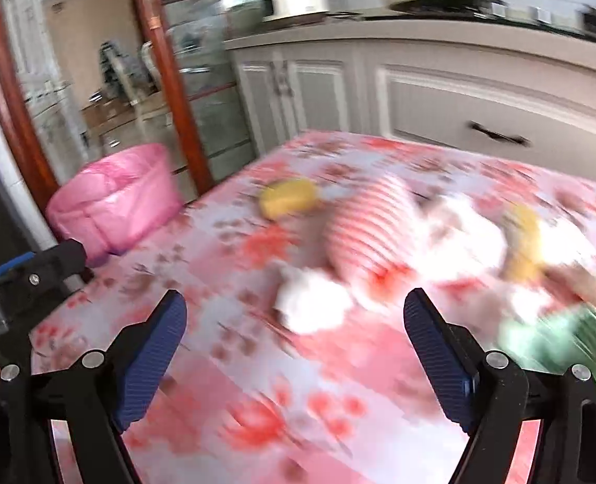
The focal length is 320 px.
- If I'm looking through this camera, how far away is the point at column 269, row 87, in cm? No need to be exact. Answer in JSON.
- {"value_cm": 109}
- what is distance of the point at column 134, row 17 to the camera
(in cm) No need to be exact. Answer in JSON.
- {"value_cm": 403}
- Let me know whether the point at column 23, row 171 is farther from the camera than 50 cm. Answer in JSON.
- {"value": true}
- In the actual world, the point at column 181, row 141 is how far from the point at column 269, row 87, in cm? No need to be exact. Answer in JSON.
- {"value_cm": 55}
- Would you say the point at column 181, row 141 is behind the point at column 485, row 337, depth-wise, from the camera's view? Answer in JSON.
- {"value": true}
